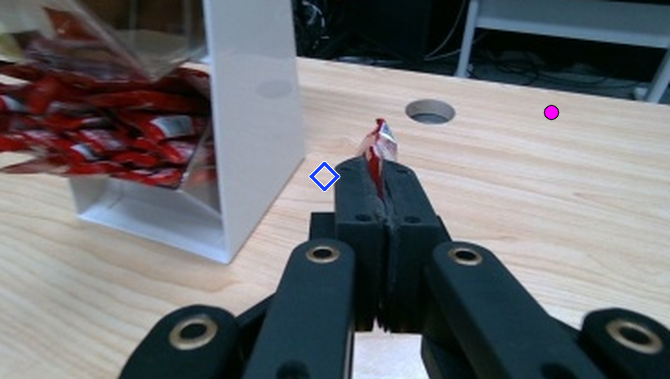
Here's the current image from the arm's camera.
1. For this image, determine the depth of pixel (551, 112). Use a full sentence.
Seen from the camera, pixel (551, 112) lies at a depth of 394 mm.
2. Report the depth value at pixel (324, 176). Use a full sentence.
Looking through the camera, pixel (324, 176) is about 331 mm away.
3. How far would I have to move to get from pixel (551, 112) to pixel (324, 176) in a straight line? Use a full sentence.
Between pixel (551, 112) and pixel (324, 176), the distance is 244 mm.
